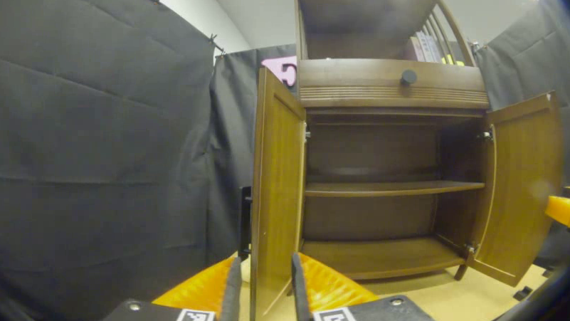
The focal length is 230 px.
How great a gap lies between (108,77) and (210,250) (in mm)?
1234

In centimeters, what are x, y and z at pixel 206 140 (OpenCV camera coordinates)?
(-50.5, -14.2, 140.5)

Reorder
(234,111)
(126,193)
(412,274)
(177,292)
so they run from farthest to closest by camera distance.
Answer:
(234,111)
(126,193)
(412,274)
(177,292)

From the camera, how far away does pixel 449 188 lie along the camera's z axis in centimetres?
50.0

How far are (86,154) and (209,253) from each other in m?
0.988

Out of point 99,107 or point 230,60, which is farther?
point 230,60

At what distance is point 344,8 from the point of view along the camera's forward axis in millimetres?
748

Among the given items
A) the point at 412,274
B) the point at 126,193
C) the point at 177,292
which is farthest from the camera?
the point at 126,193

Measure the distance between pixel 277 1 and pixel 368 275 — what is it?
303.5 cm

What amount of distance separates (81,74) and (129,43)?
1.155 feet

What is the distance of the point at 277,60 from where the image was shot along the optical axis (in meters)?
1.417

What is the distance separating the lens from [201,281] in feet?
0.356

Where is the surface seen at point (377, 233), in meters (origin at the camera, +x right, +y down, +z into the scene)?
(0.402, 0.361, 0.882)

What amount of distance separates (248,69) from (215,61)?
0.988ft

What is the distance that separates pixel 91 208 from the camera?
635 millimetres

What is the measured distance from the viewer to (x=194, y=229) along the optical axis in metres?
1.196

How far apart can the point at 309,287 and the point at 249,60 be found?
66.42 inches

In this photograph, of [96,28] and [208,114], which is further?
[208,114]

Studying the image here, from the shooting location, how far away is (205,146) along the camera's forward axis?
4.527 ft

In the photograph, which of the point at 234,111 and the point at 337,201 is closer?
the point at 337,201

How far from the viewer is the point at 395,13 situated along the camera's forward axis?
2.316ft

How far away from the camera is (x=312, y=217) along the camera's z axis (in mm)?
928

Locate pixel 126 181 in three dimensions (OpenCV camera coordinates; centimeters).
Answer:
(-68.1, 12.1, 81.5)
